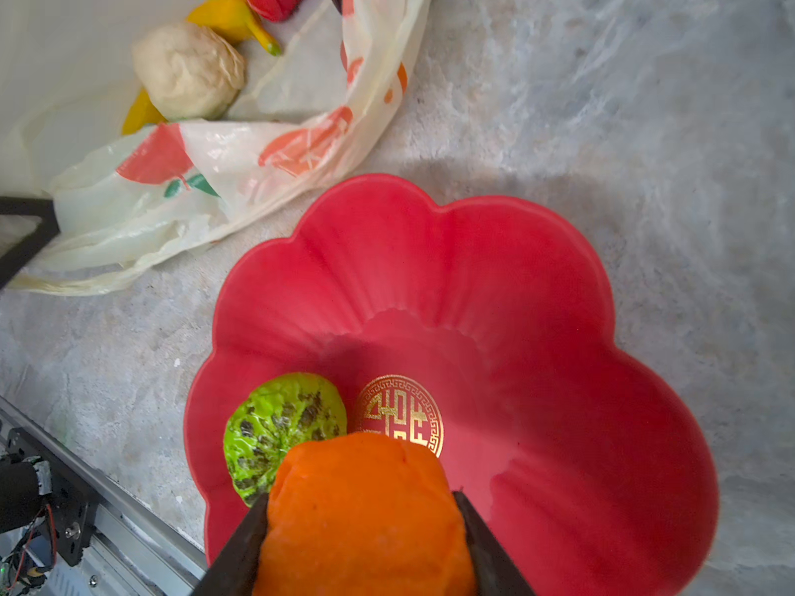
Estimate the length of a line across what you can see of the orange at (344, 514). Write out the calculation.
True size ~ 4.4 cm
Edges: (267, 514), (461, 514)
Size in pixels = 461 - 267 = 194 px
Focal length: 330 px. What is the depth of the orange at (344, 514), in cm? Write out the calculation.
Distance from the camera = focal length * true size / size in pixels = 330 * 4.4 / 194 = 7.5 cm
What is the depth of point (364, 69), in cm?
16.3
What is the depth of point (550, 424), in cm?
16.1
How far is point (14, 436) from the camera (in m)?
0.424
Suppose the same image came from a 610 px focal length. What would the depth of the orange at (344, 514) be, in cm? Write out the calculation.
Distance from the camera = focal length * true size / size in pixels = 610 * 4.4 / 194 = 13.8 cm
